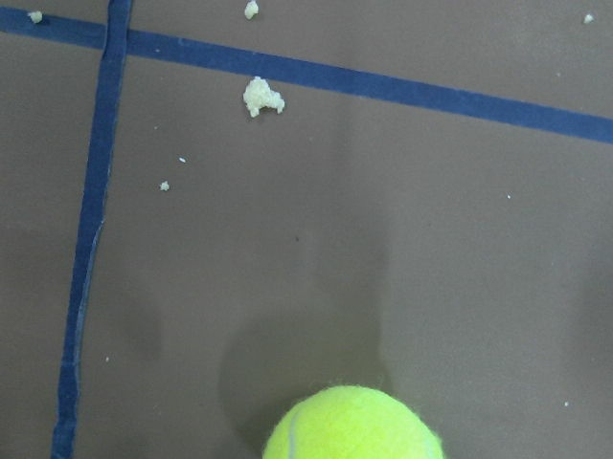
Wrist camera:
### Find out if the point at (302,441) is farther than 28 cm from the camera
No.

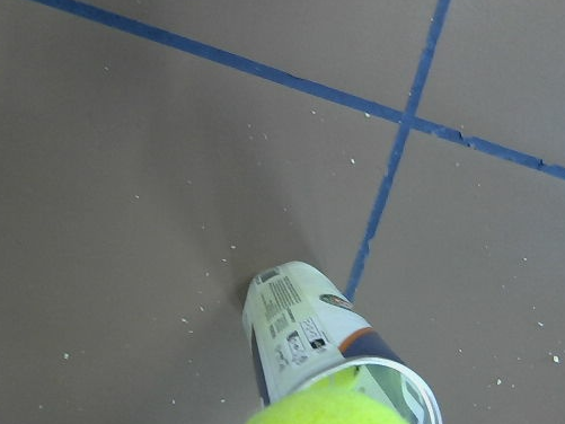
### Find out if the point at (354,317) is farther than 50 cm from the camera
No.

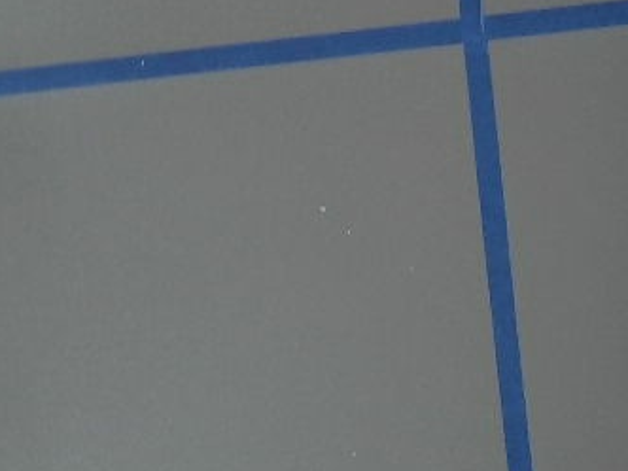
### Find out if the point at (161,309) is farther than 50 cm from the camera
No.

